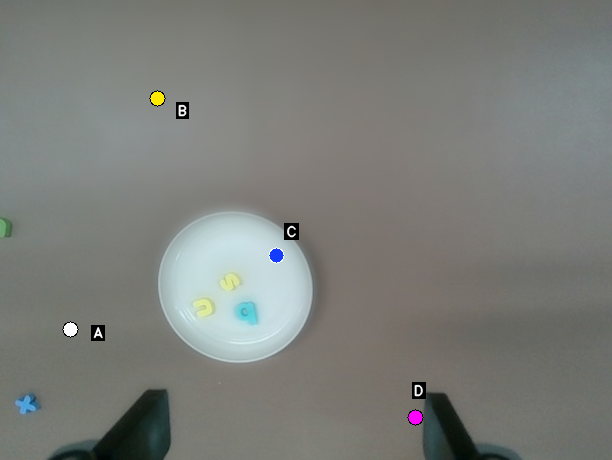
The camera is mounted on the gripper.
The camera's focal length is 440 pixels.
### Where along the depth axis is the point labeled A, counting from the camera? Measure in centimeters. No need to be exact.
61

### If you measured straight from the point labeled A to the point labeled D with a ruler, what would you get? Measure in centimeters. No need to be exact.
49

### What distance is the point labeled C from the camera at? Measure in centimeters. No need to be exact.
56

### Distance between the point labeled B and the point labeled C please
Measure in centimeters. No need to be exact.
25

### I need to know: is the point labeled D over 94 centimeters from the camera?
no

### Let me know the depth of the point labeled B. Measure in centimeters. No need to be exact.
56

